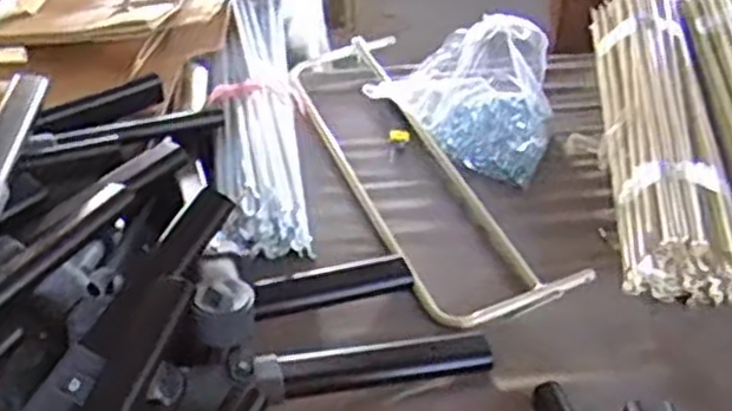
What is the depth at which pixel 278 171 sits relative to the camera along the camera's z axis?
3.668 feet

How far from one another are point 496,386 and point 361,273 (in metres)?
0.215

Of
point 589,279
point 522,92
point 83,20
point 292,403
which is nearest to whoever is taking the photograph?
point 292,403

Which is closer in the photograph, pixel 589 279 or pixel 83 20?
pixel 589 279

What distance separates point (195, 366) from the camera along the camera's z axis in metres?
0.869

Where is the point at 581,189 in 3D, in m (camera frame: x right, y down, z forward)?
(0.301, -0.022, 1.173)

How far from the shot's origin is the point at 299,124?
1.290 meters

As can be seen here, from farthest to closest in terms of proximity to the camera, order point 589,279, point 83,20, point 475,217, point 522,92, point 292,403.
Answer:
point 83,20 > point 522,92 > point 475,217 > point 589,279 > point 292,403

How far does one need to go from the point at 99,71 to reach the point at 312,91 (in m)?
0.335

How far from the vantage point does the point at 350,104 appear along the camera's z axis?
1.329m

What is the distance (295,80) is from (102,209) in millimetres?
508

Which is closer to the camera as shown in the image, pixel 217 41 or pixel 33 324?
pixel 33 324

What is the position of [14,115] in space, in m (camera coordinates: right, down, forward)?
(-0.459, -0.118, 1.108)

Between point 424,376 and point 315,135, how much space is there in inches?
19.77

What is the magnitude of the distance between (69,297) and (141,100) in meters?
0.410

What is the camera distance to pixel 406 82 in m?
1.331

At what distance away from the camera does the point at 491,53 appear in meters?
1.304

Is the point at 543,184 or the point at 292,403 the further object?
the point at 543,184

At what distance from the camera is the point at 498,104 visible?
125.2cm

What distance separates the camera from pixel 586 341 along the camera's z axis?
94.2 cm

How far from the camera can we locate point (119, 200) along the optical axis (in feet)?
3.127

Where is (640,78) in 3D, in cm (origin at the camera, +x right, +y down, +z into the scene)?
(37.8, -17.5, 115.7)

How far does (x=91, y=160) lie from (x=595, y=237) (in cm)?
64.9
